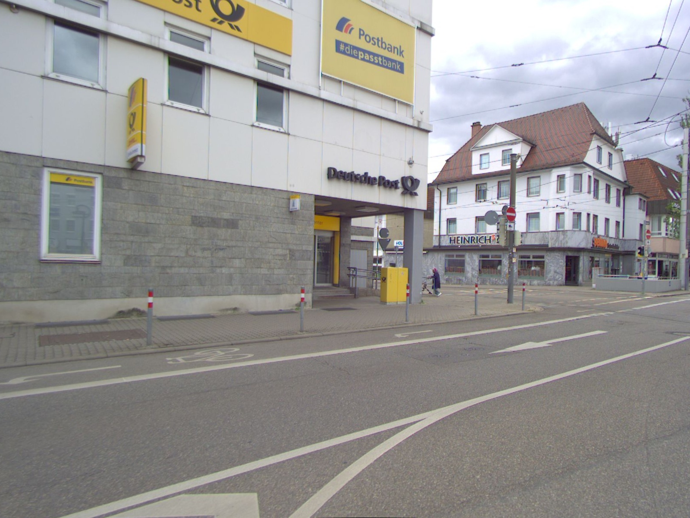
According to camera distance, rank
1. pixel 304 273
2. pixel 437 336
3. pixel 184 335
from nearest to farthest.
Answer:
1. pixel 184 335
2. pixel 437 336
3. pixel 304 273

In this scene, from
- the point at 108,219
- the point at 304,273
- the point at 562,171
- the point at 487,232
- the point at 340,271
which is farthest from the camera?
the point at 487,232

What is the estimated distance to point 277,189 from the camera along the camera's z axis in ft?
41.2

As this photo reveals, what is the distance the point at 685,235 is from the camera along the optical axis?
30.4m

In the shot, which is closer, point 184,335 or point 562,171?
point 184,335

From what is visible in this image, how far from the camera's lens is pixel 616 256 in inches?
1557

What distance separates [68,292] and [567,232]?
33.3 meters

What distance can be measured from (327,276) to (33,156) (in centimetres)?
1283

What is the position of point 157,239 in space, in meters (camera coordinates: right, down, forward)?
(-4.57, -0.45, 10.71)

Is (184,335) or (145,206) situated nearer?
(184,335)

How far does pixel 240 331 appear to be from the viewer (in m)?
8.99

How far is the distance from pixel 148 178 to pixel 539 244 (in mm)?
31723

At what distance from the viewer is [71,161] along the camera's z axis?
9736 mm

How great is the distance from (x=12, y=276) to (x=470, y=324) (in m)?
10.3

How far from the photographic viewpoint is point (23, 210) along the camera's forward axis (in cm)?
926

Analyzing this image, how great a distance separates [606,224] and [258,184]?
37.3m

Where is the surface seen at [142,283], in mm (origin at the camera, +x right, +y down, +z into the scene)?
(-4855, 581, 10558)

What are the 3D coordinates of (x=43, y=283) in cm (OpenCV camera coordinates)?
(-642, 51, 949)

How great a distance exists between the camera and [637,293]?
75.5ft

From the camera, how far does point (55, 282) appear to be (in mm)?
9578

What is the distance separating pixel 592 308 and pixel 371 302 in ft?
26.8

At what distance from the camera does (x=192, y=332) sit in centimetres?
864

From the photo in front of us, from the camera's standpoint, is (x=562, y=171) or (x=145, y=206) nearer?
(x=145, y=206)
